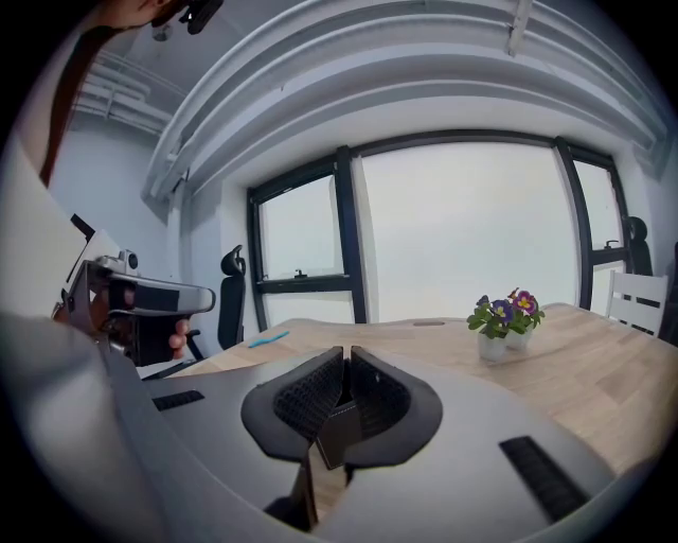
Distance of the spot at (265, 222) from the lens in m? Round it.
1.26 metres.
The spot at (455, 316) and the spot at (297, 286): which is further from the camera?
The spot at (297, 286).
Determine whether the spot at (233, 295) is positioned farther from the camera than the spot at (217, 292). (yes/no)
No.
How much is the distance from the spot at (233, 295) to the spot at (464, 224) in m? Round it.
1.36 metres.
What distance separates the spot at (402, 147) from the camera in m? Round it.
0.85 metres.
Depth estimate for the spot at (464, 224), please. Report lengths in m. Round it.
0.78 metres.
